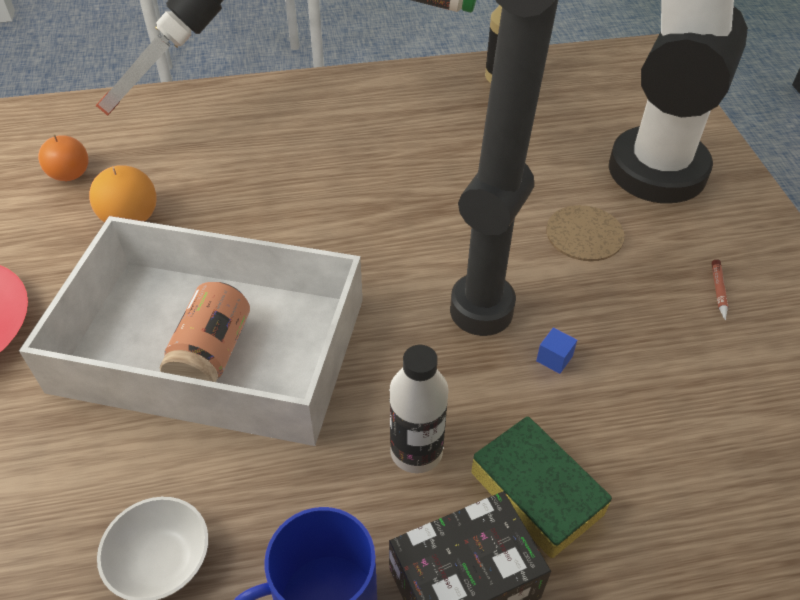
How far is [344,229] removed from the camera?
3.290 ft

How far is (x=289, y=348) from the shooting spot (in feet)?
2.868

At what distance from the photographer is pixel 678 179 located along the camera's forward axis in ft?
3.333

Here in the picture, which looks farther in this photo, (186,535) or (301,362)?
(301,362)

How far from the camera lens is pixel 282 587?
0.688 meters

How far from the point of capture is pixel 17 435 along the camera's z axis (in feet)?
2.636

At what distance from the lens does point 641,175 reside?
3.349 feet

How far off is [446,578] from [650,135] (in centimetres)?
63.5

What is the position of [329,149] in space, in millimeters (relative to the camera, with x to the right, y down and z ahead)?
(-100, -213, 1108)

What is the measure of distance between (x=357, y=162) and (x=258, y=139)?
0.499ft

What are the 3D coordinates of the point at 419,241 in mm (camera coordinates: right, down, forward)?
(25, -74, 989)

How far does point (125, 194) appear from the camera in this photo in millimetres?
950

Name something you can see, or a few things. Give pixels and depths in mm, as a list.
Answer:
- bottle (418, 411): 694 mm
- bowl (152, 549): 721 mm

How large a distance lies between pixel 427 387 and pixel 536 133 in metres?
0.576

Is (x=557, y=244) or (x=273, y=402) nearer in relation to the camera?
(x=273, y=402)

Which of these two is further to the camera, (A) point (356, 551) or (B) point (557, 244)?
(B) point (557, 244)

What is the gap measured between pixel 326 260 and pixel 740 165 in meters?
0.612

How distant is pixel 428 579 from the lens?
644mm
